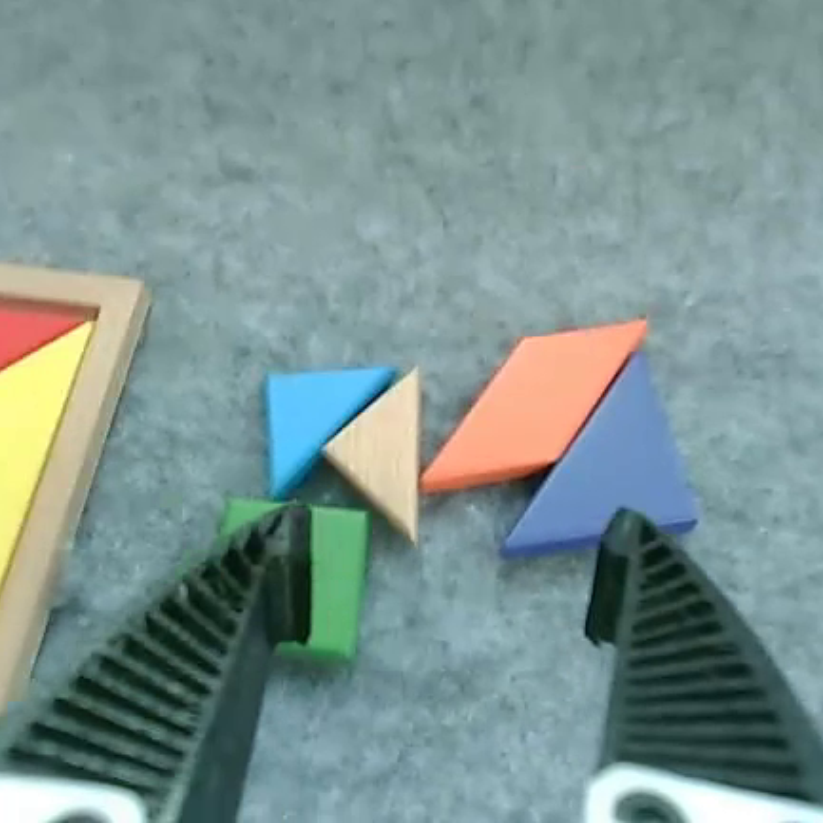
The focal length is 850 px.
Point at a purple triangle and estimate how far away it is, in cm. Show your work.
Location: (614, 457)
Edge pixels: (567, 450), (681, 533)
Size in the image = √((681 - 567)² + (533 - 450)²) = 141 px
Physical size ≈ 3.2 cm
Distance = focal length · physical size / size in the image = 850 · 3.2 / 141 = 19.3 cm
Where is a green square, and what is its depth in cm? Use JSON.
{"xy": [337, 580], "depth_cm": 19.7}
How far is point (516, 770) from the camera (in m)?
0.185
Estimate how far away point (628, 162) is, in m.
0.260
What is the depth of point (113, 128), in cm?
28.1
